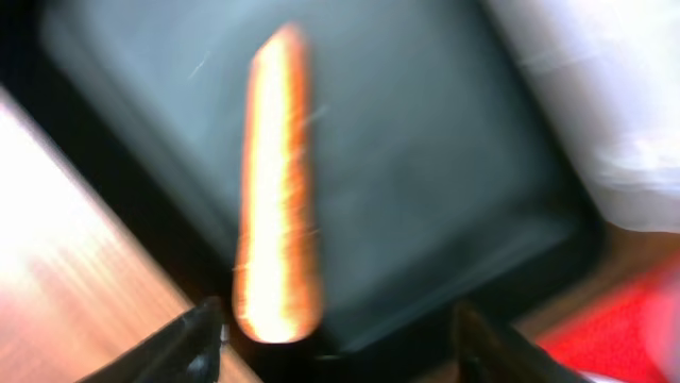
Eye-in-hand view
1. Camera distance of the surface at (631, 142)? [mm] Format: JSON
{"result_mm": 167}
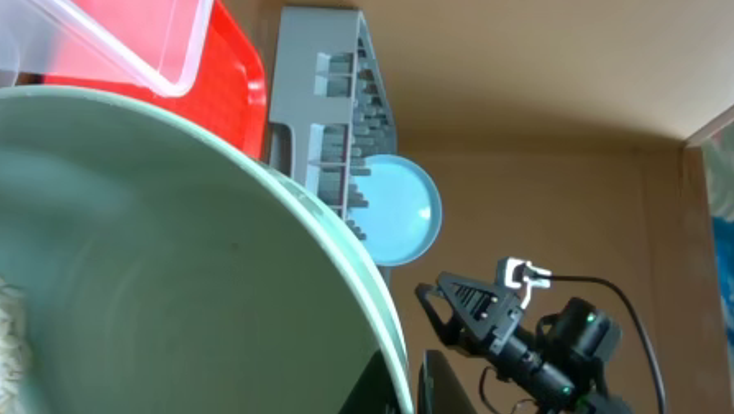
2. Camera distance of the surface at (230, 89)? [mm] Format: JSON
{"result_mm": 539}
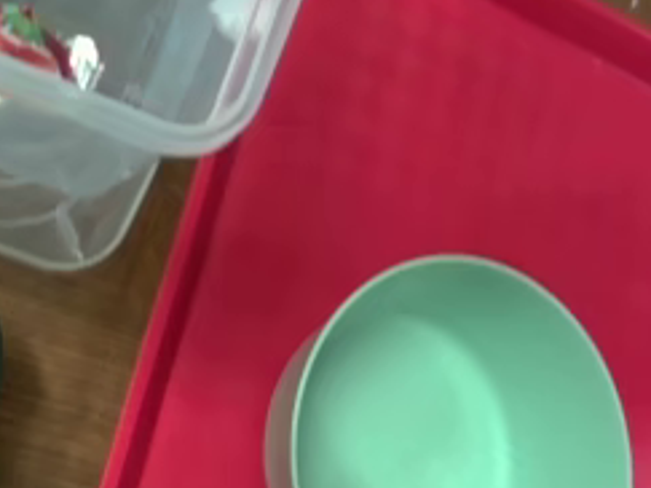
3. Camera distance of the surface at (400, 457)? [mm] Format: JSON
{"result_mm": 307}
